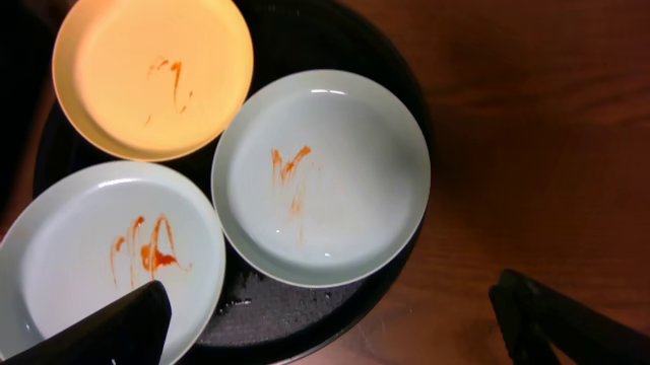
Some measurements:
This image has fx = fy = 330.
Q: Getting the tray near (276, 320) to the yellow plate near (152, 62) means moving it which way on screen, right or left? Return JSON.
A: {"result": "left"}
Q: The yellow plate near (152, 62) doesn't move. Which direction in the frame, up or down, does the tray near (276, 320) have to travel to reach it? Return JSON.
A: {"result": "up"}
